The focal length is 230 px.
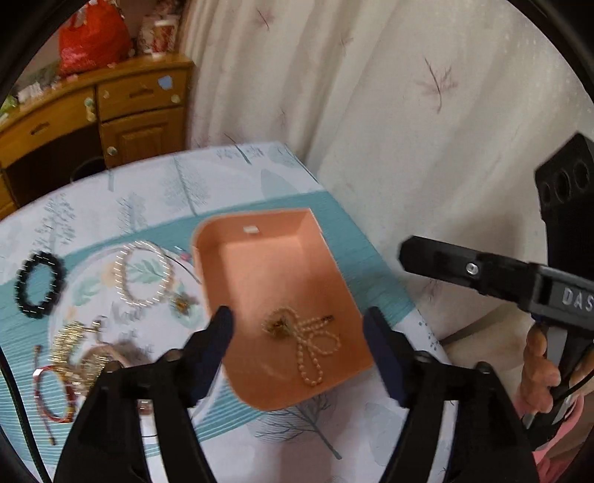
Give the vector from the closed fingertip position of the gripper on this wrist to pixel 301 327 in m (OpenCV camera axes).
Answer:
(0.006, 0.041, 0.091)

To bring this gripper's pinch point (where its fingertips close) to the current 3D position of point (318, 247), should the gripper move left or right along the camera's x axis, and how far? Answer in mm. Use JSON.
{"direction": "right", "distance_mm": 25}

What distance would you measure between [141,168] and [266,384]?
0.341m

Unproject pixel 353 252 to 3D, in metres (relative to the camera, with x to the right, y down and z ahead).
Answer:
(0.081, 0.001, 0.313)

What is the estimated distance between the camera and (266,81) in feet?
1.382

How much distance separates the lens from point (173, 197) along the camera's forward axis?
0.269 meters

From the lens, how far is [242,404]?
167mm

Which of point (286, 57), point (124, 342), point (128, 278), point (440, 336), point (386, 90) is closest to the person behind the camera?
point (124, 342)

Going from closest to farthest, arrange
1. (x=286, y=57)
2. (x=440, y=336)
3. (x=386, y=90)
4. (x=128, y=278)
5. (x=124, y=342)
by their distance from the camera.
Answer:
1. (x=124, y=342)
2. (x=128, y=278)
3. (x=386, y=90)
4. (x=440, y=336)
5. (x=286, y=57)

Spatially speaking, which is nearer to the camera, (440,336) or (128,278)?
(128,278)

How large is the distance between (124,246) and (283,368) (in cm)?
21.9

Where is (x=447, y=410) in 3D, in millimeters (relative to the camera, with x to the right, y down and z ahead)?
(213, 223, 210)

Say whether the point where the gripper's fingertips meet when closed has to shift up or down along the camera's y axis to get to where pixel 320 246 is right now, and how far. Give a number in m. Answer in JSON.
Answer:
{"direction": "up", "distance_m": 0.040}

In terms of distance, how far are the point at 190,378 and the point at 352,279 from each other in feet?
0.804

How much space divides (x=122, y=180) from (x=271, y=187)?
234mm

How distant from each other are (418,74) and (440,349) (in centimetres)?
36.1

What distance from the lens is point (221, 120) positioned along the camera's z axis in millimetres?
514

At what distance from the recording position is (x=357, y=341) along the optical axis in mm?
207

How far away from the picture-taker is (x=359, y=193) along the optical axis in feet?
1.074

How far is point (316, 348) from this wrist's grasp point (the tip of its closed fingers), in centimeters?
10.4

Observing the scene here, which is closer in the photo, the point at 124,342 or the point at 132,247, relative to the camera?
the point at 124,342

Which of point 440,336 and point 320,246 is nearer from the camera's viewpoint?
point 320,246

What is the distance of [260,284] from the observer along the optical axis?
24.0 cm

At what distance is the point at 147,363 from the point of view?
15.7cm

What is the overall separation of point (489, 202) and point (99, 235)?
1.508 feet

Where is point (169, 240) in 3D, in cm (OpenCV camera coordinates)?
(-14.5, -1.3, 23.4)

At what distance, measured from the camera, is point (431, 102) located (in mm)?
181
